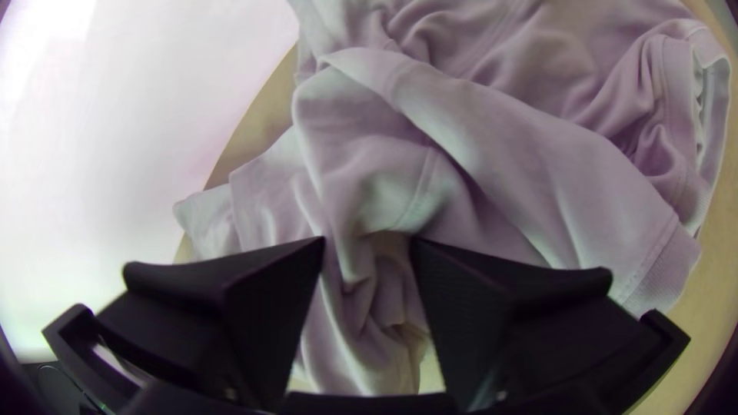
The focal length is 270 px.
camera to the spot at <171, 21> distance pls
[inches] Answer: 5.0 inches
Tell me how far into the scene the spot at <530, 61> sits, measured from the camera. [inches] Answer: 3.8 inches
Checking: how far is the spot at <305, 103> from the spot at <530, 61> in inches? Answer: 4.3 inches
What distance separates the spot at <205, 85> from the camera in inches? Answer: 7.7 inches
